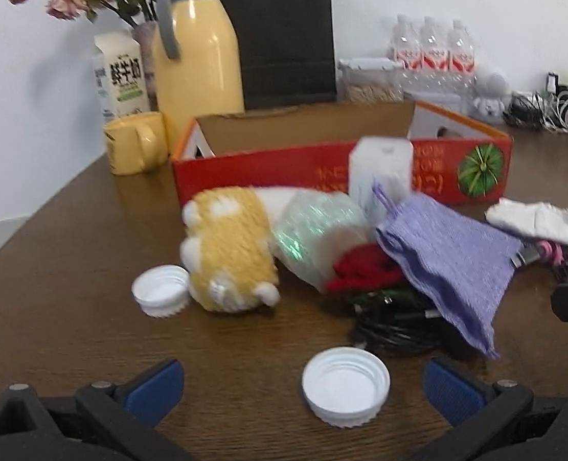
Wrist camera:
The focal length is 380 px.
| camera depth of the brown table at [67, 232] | 15.2 inches |
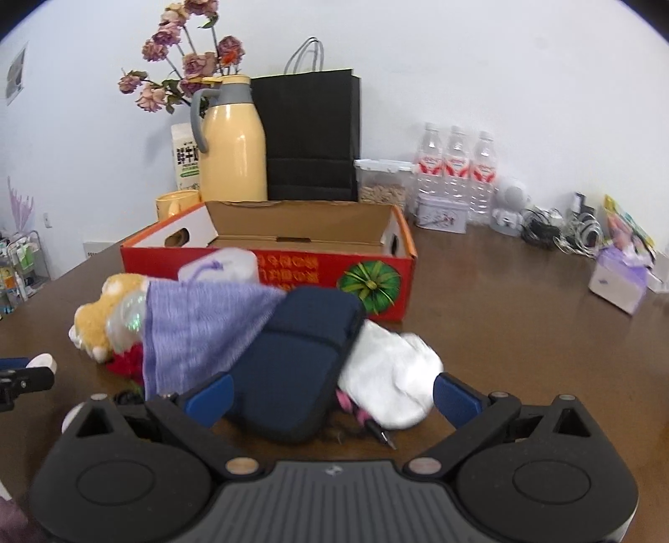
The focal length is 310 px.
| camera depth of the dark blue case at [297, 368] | 7.5 inches |
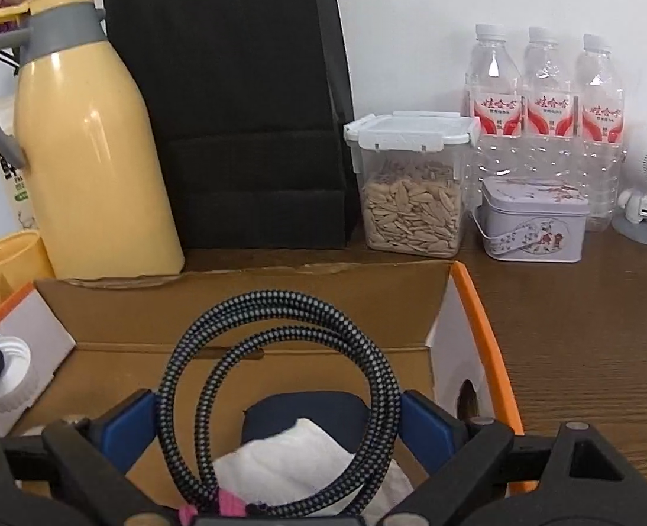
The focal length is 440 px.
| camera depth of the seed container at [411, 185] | 15.6 inches |
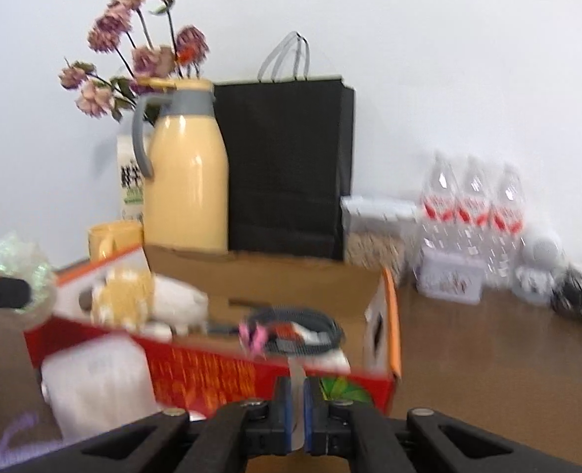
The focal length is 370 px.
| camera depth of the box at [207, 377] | 8.9 inches |
